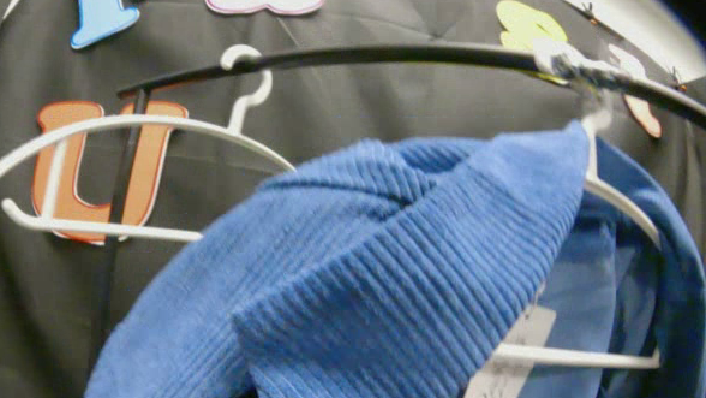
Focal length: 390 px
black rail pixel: (400,55)
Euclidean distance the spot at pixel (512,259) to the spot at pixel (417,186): 0.034 m
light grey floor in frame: NO
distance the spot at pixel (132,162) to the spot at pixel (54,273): 0.336 m
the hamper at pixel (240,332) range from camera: can't see any hamper
